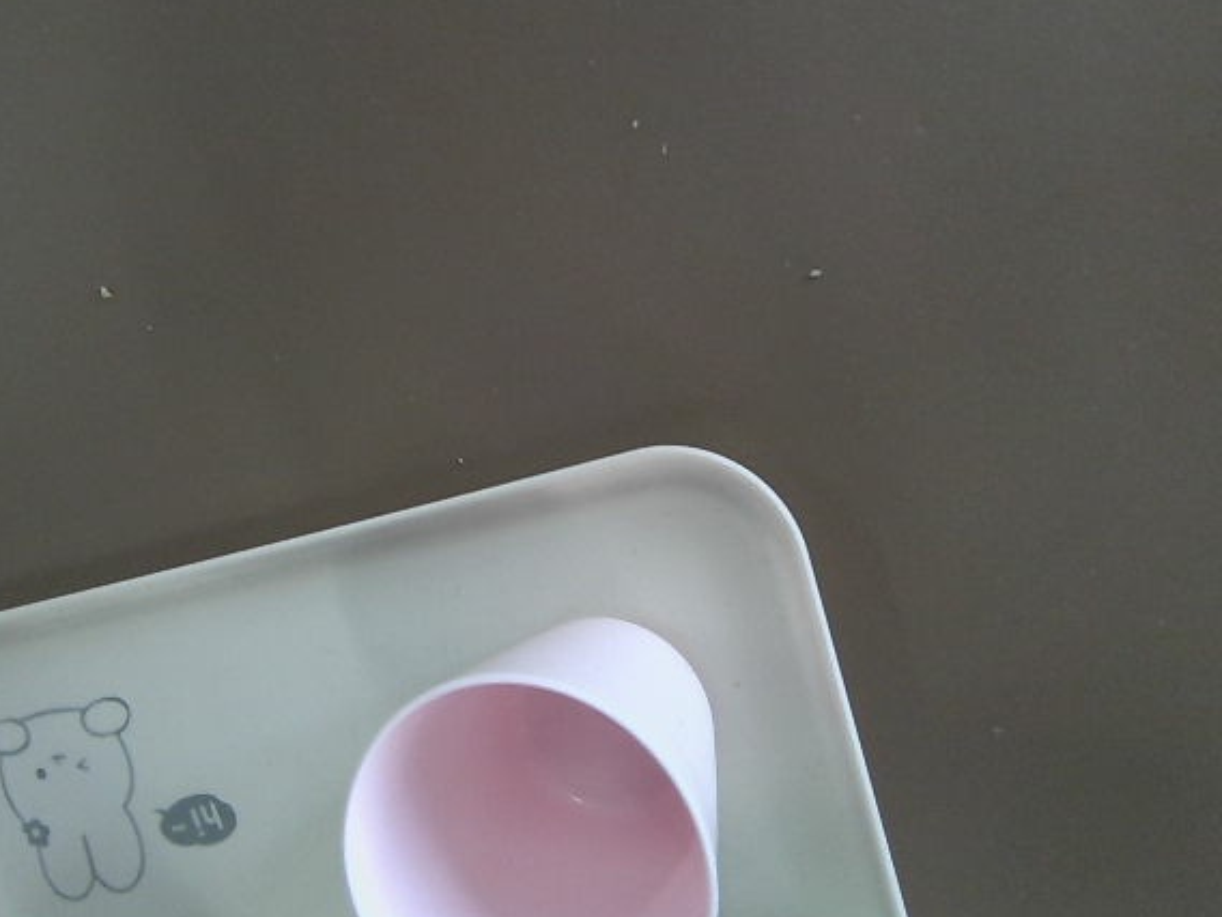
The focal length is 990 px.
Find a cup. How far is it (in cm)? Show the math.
Position in the image: (541, 791)
Opposite edges: (360, 769), (715, 769)
Size in the image = 715 - 360 = 355 px
Real size: about 9.0 cm
Depth = focal length * real size / size in the image = 990 * 9.0 / 355 = 25.1 cm
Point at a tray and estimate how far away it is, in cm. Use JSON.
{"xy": [130, 750], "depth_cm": 31.7}
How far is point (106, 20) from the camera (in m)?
0.304
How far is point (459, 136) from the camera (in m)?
0.275
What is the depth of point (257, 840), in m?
0.306
